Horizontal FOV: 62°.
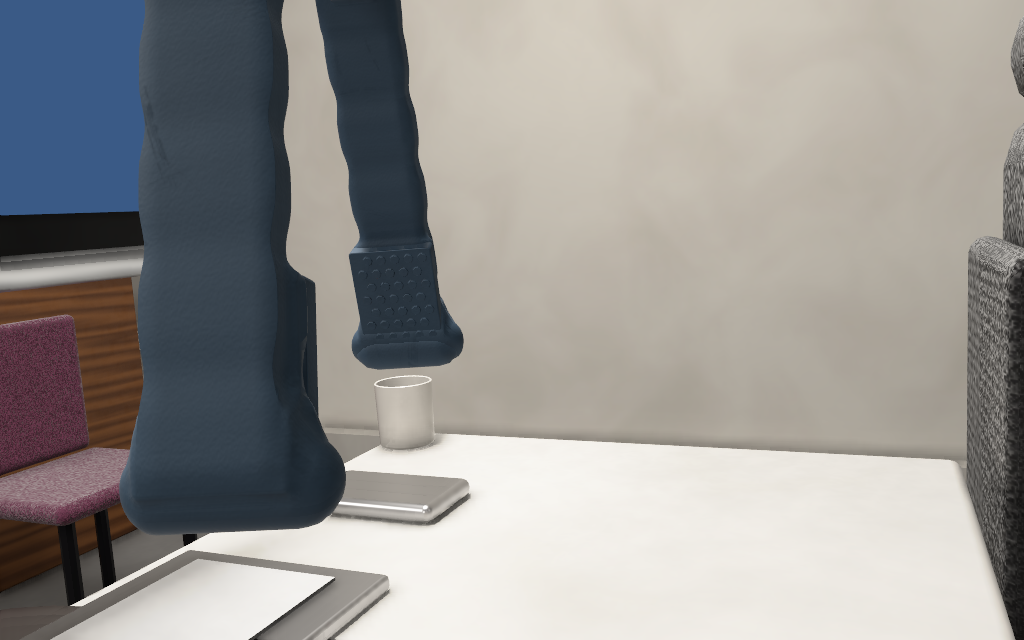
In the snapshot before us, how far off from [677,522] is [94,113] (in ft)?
2.23

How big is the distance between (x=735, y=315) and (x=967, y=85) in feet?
2.82

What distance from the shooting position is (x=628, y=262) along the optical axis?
266.0 cm

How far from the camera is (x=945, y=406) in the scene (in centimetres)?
236.8

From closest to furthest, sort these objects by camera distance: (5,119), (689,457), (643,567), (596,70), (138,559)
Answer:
(5,119), (643,567), (689,457), (596,70), (138,559)

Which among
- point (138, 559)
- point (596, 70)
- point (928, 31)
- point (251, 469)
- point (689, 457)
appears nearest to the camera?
point (251, 469)

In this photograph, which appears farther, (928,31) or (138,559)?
(138,559)

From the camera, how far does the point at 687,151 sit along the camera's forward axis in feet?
8.34

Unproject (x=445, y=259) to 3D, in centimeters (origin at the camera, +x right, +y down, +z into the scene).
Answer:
(-22.6, -20.6, 290.5)

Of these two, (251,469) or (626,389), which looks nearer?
(251,469)

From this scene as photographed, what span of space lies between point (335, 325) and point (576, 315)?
928 millimetres

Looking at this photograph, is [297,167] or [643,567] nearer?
[643,567]

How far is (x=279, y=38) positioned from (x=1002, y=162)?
98.53 inches

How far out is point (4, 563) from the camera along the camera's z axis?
260.8 centimetres

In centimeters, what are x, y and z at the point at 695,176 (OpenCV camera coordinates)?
(54.7, -42.8, 254.3)

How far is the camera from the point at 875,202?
2.36 metres

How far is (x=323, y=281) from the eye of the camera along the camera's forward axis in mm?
3110

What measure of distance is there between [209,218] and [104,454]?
2.46 meters

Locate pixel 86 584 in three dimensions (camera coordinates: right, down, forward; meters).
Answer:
(-1.309, 0.813, 2.625)

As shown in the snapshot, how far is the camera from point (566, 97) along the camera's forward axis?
2662 millimetres

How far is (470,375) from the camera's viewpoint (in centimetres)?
293.0

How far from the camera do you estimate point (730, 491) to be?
3.258 feet

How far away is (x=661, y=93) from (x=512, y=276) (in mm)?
744
